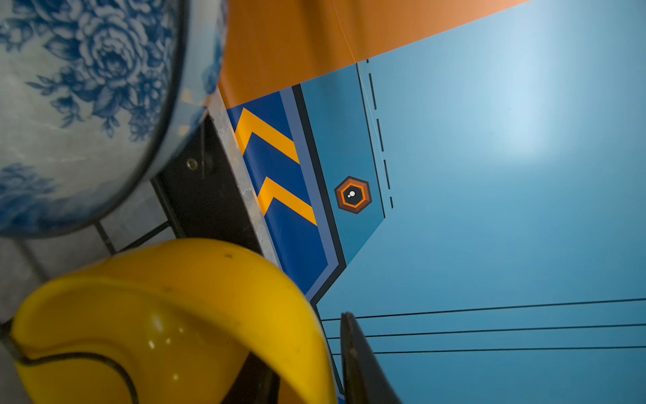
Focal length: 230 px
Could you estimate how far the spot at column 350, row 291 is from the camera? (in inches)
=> ~13.3 in
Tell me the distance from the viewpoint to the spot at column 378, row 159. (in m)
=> ~0.268 m
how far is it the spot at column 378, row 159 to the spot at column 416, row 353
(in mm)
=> ~298 mm
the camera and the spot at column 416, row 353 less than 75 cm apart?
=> yes
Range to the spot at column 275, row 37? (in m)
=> ~0.245 m
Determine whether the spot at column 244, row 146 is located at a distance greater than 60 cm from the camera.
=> no
